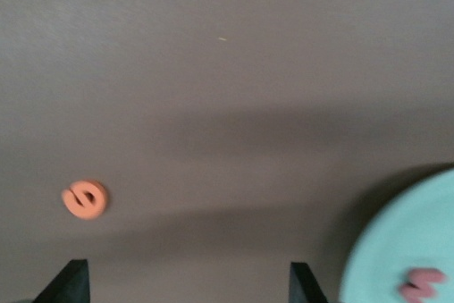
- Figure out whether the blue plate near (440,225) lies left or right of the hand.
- right
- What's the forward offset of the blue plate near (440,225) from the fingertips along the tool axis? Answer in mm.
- ~85 mm
